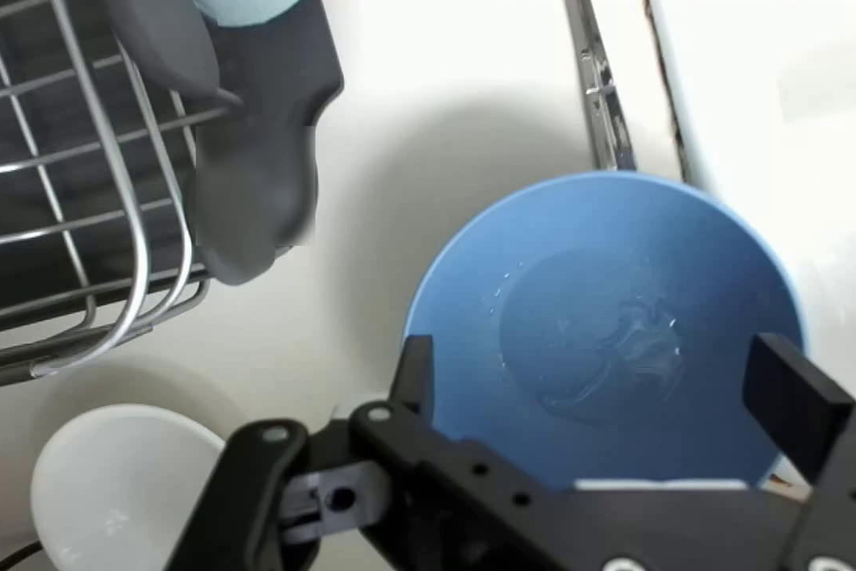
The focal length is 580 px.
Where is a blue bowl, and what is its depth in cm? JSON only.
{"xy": [599, 296], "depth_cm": 25.8}
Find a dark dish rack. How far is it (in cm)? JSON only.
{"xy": [82, 239], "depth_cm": 27.0}
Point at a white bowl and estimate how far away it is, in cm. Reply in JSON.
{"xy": [124, 466], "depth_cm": 32.9}
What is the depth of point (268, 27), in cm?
25.7
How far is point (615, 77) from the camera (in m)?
0.276
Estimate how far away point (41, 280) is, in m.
0.274
